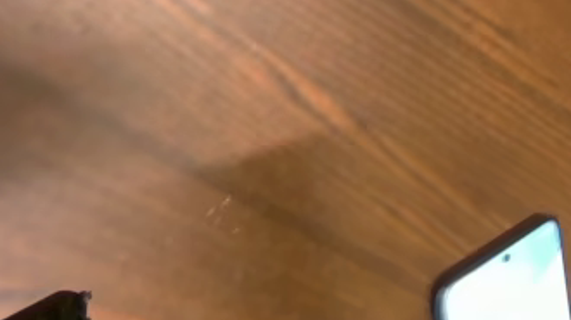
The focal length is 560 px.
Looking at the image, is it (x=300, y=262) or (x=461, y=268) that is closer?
(x=461, y=268)

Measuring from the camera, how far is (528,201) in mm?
452

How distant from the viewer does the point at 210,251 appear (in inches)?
13.27

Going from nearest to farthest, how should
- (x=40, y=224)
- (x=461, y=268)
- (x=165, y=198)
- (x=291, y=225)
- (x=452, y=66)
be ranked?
1. (x=461, y=268)
2. (x=40, y=224)
3. (x=165, y=198)
4. (x=291, y=225)
5. (x=452, y=66)

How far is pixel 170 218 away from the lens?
322mm

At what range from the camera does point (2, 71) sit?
0.883 feet

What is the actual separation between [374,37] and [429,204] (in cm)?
13.4

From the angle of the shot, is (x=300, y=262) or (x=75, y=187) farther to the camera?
(x=300, y=262)

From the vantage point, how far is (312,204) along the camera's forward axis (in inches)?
14.13

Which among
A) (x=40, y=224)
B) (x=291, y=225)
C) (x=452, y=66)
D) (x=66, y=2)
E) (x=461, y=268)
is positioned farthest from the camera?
(x=452, y=66)

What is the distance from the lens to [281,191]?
0.347 meters

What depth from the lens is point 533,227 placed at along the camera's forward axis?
0.215 meters

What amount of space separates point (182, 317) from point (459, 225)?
0.212 m

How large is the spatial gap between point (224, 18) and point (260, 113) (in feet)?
0.188

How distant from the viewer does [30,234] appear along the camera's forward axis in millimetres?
294

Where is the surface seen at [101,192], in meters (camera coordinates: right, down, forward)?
(-0.092, 0.016, 0.302)

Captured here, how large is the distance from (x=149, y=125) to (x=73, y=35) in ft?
0.185

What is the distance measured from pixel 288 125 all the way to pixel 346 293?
0.430ft

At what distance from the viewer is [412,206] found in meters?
0.396

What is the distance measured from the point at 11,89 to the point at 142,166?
71 millimetres

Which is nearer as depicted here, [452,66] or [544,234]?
[544,234]

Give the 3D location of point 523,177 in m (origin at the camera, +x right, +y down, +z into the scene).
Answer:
(0.196, 0.015, 0.443)

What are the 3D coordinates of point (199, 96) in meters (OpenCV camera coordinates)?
(-0.045, -0.035, 0.310)
